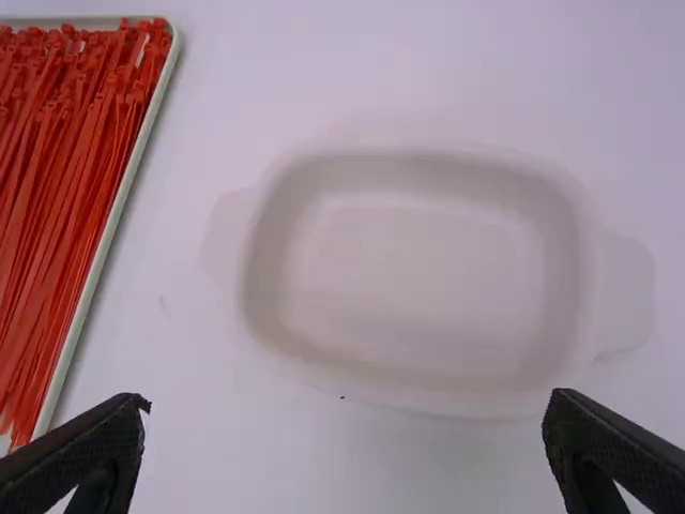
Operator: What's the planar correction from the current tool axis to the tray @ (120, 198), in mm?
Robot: Left: 168 millimetres / down: 21 millimetres.
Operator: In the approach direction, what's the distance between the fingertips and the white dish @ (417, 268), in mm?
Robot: 164 millimetres.
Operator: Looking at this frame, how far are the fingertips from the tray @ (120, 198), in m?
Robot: 0.286 metres.
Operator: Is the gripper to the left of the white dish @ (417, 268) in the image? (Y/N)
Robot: Y.
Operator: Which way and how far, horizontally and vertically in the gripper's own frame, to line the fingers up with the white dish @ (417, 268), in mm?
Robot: Right: 45 millimetres / down: 45 millimetres.
